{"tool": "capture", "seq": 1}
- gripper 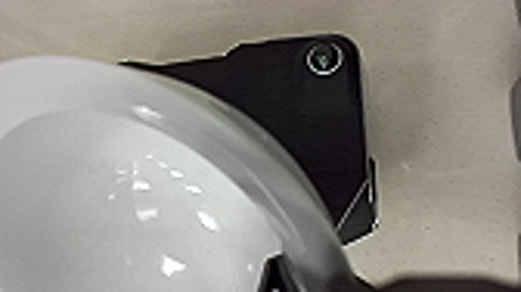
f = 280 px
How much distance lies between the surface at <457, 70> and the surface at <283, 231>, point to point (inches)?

As the crow flies, the surface at <457, 70> to the surface at <283, 231> is 26.5in.

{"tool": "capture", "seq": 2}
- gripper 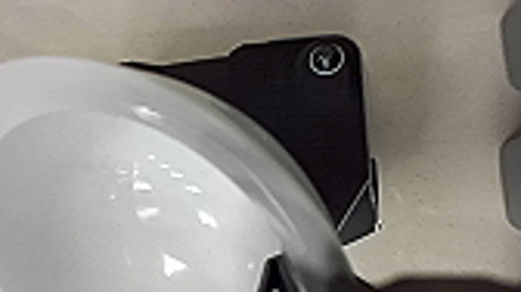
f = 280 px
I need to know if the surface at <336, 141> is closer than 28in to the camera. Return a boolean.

True

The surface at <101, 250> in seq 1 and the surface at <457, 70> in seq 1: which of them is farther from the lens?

From the camera's viewpoint, the farther of the surface at <101, 250> in seq 1 and the surface at <457, 70> in seq 1 is the surface at <457, 70> in seq 1.

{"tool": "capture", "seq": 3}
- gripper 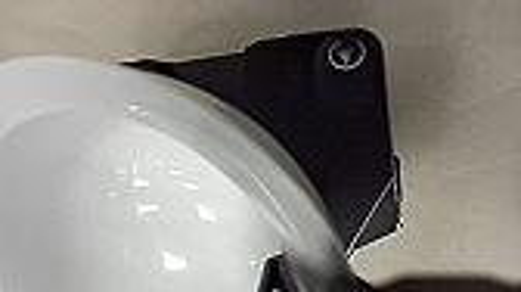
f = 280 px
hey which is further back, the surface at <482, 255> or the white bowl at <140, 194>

Comparing the white bowl at <140, 194> and the surface at <482, 255>, the more distant object is the surface at <482, 255>.

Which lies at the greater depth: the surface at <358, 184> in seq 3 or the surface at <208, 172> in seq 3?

As for the surface at <358, 184> in seq 3 and the surface at <208, 172> in seq 3, the farther away is the surface at <358, 184> in seq 3.

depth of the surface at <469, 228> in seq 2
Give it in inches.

The surface at <469, 228> in seq 2 appears at a camera distance of 25.1in.

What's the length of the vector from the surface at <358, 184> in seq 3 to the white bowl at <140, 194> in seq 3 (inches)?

Going straight from the surface at <358, 184> in seq 3 to the white bowl at <140, 194> in seq 3 covers 11.6in.

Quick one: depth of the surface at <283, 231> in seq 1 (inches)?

The z-distance from the camera to the surface at <283, 231> in seq 1 is 5.6in.

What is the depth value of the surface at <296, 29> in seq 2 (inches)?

The estimated depth of the surface at <296, 29> in seq 2 from the camera is 24.5in.

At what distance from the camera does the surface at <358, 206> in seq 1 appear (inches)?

Along the camera's viewing axis, the surface at <358, 206> in seq 1 is 15.1in out.

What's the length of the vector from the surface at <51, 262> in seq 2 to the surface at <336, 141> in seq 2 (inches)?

The surface at <51, 262> in seq 2 and the surface at <336, 141> in seq 2 sit about 13.8in from each other.

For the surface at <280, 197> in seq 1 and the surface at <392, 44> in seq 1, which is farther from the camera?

Comparing how far the surface at <280, 197> in seq 1 and the surface at <392, 44> in seq 1 are from the camera, the farther is the surface at <392, 44> in seq 1.

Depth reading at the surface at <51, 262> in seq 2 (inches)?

The surface at <51, 262> in seq 2 appears at a camera distance of 6.3in.

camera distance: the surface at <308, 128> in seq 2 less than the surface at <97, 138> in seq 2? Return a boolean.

False

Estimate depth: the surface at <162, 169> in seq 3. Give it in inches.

The surface at <162, 169> in seq 3 is at a depth of 6.5in.

